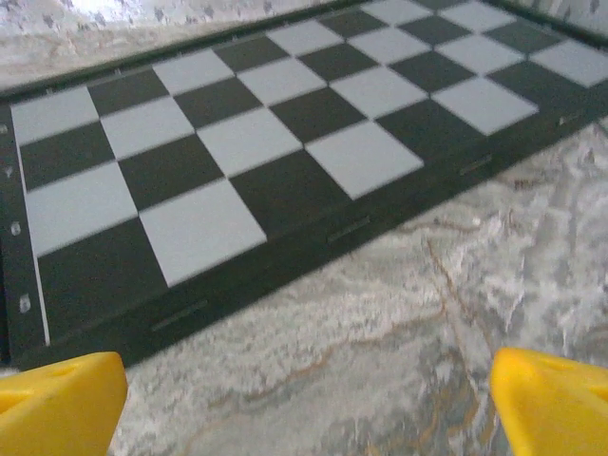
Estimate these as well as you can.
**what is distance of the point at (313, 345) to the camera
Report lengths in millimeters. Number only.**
158

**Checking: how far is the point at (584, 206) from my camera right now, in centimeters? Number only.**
20.3

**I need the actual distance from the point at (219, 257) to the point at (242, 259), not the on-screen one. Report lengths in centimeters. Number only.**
0.9

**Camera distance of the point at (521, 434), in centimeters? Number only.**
8.3

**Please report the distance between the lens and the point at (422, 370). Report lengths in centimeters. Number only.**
15.1

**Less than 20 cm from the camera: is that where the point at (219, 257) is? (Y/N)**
Y.

